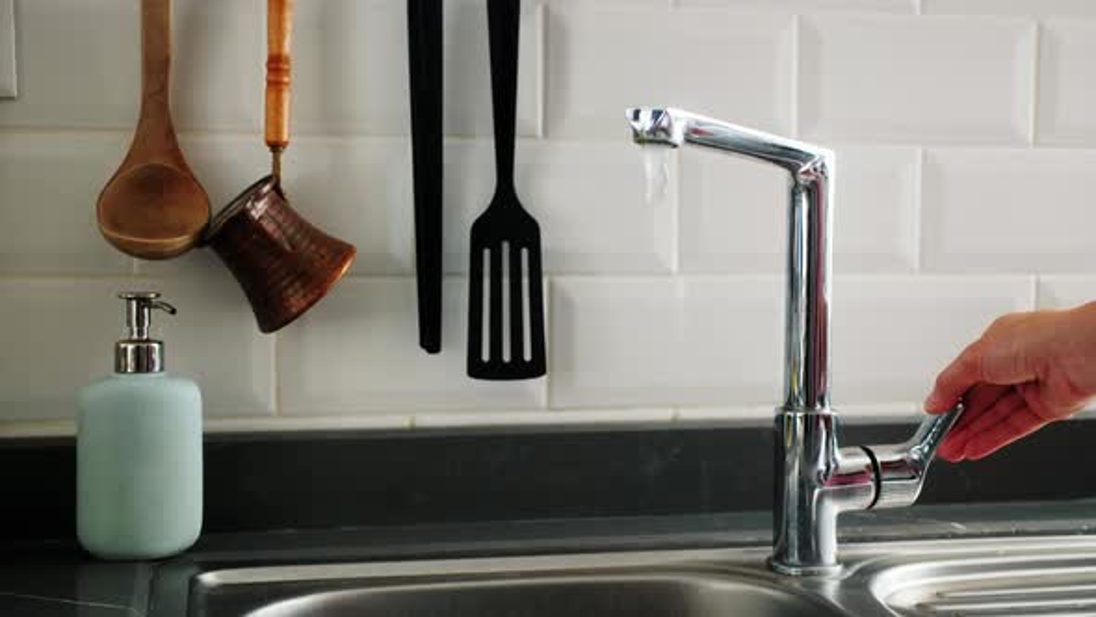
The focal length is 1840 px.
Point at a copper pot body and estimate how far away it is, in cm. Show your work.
Pixel: (277, 255)
Opposite edges: (233, 201), (314, 303)
Apparent size = √((314 - 233)² + (303 - 201)²) = 130 px
Real size ≈ 9.0 cm
Depth = focal length × real size / apparent size = 1840 × 9.0 / 130 = 127.4 cm
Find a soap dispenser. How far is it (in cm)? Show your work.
Pixel: (140, 450)
Opposite edges: (136, 558), (143, 292)
Apparent size = √((143 - 136)² + (558 - 292)²) = 266 px
Real size ≈ 17.4 cm
Depth = focal length × real size / apparent size = 1840 × 17.4 / 266 = 120.4 cm
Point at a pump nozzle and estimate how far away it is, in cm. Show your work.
Pixel: (138, 335)
Opposite edges: (136, 372), (145, 292)
Apparent size = √((145 - 136)² + (372 - 292)²) = 81 px
Real size ≈ 5.3 cm
Depth = focal length × real size / apparent size = 1840 × 5.3 / 81 = 120.4 cm
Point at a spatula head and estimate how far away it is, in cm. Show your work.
Pixel: (506, 294)
Opposite edges: (506, 196), (506, 378)
Apparent size = 378 - 196 = 182 px
Real size ≈ 13.1 cm
Depth = focal length × real size / apparent size = 1840 × 13.1 / 182 = 132.4 cm
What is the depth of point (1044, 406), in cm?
121.2
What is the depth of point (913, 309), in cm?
140.4
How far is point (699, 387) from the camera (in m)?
1.37
